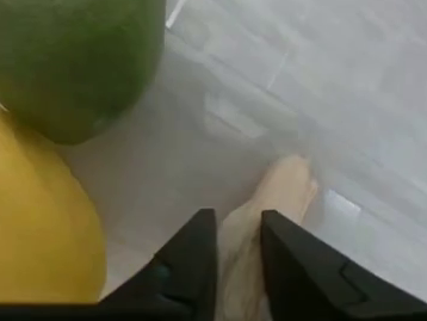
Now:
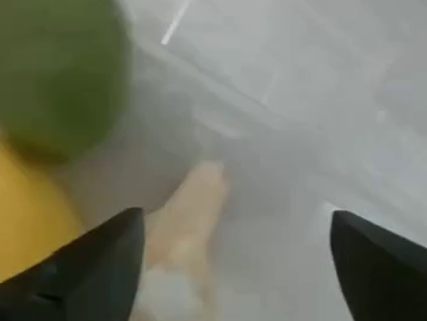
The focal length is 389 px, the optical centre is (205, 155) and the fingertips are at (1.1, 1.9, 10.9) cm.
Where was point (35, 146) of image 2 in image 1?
[39, 120]
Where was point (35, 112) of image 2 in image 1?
[42, 70]
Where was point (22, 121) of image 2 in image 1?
[23, 82]
